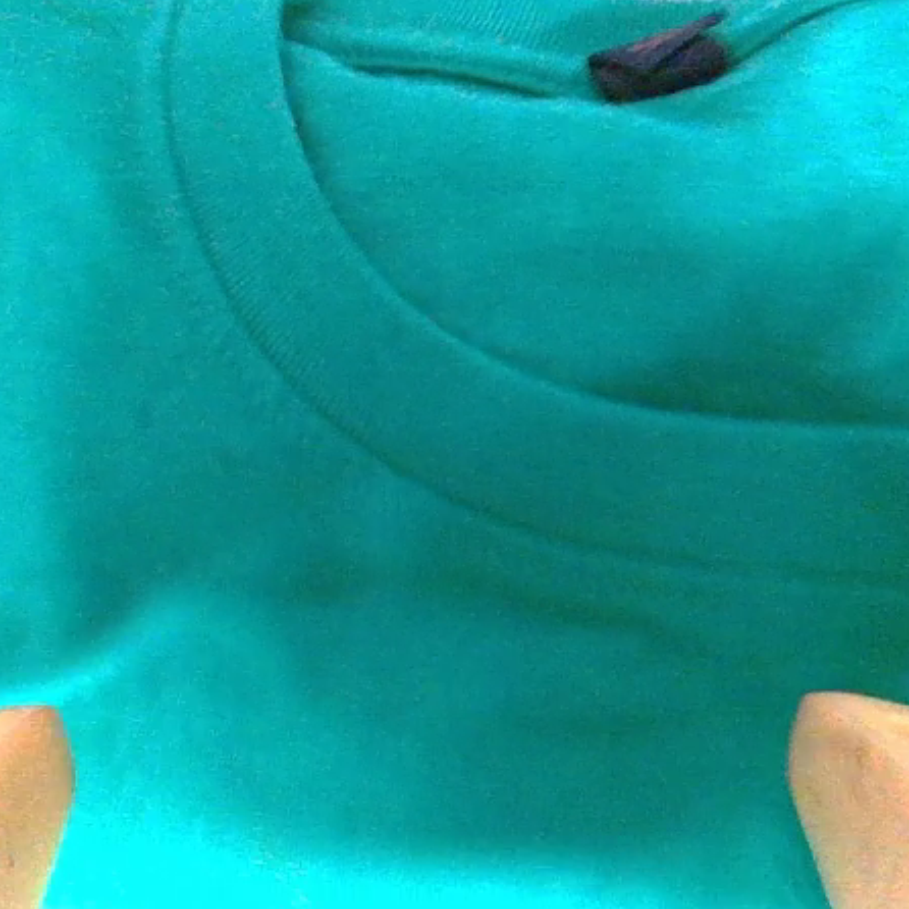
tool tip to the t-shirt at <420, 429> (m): 0.048
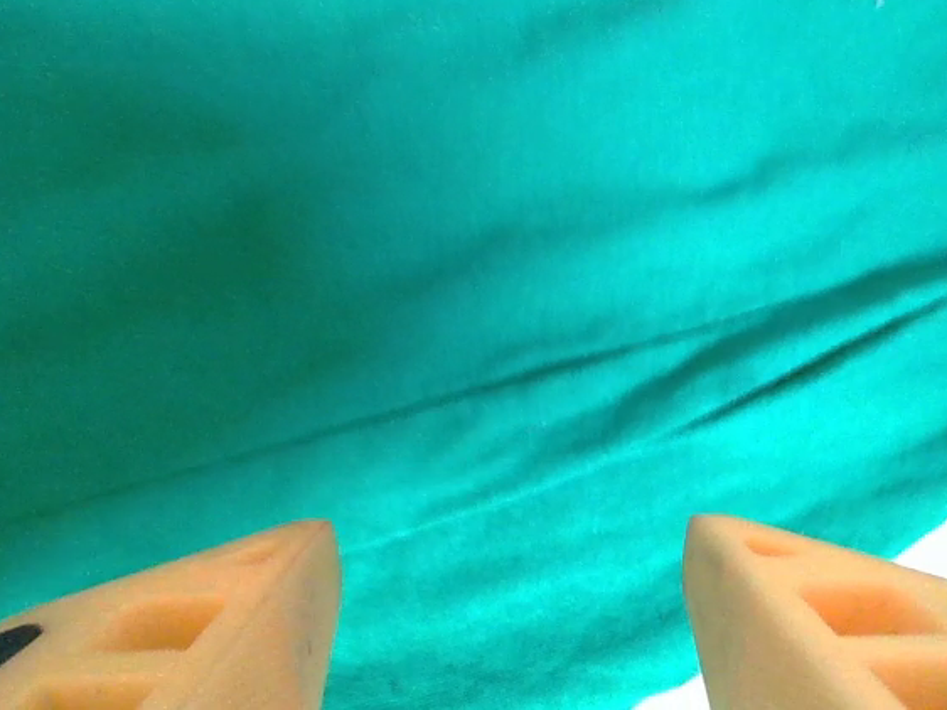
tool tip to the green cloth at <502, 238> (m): 0.078
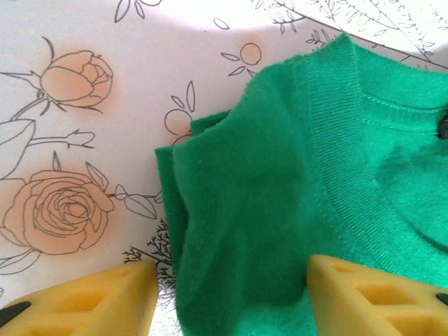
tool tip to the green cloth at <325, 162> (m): 0.050
